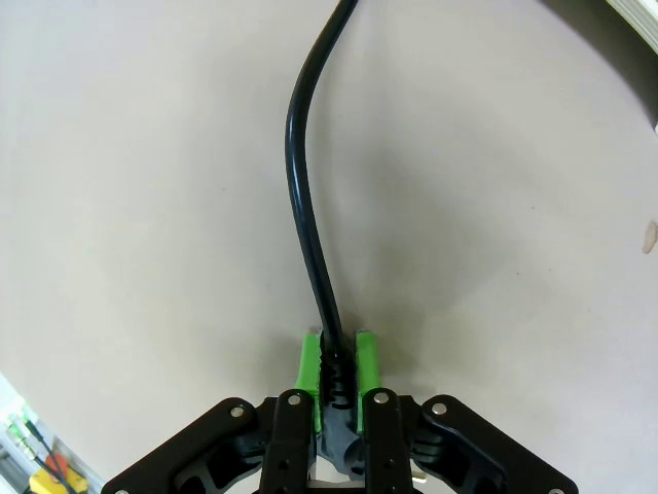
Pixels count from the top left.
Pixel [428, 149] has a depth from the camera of 5.4in.
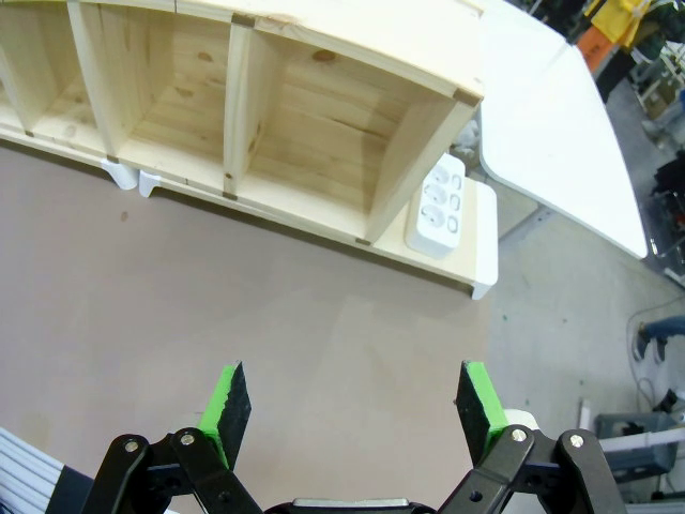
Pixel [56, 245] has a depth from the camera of 17.8in.
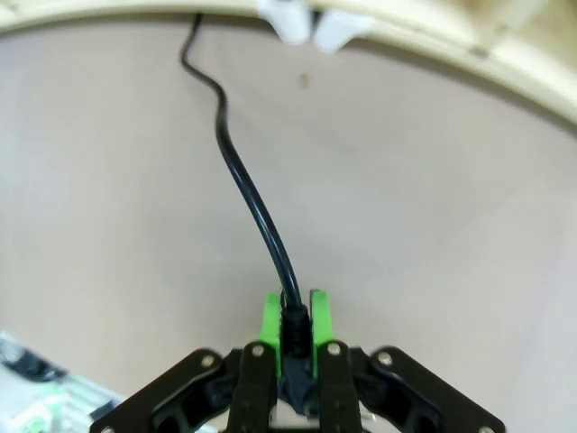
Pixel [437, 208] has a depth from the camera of 11.4in.
